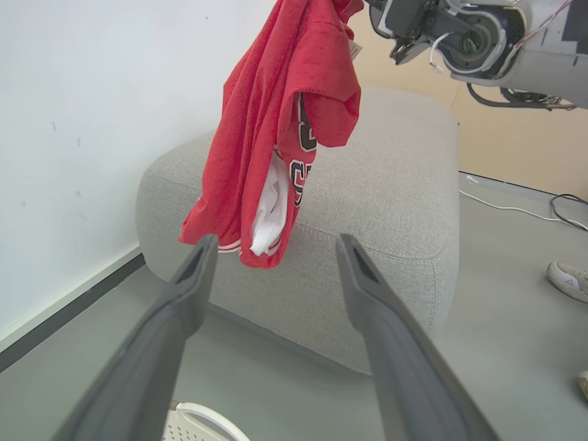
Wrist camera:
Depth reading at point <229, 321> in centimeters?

62.1 centimetres

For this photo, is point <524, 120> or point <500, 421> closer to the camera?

point <500, 421>

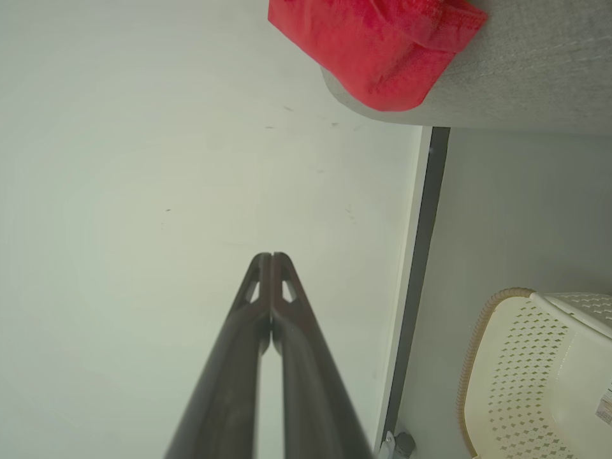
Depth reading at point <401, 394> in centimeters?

90.2 centimetres

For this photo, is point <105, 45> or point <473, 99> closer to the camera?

point <473, 99>

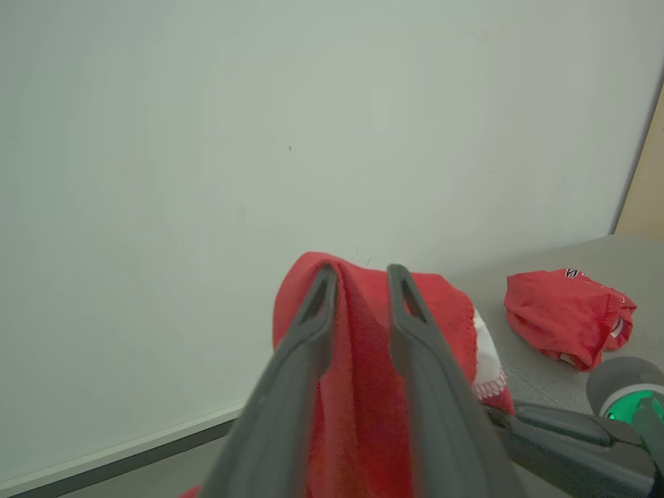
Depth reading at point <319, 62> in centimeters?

55.9 centimetres

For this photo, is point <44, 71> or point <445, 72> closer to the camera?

point <44, 71>

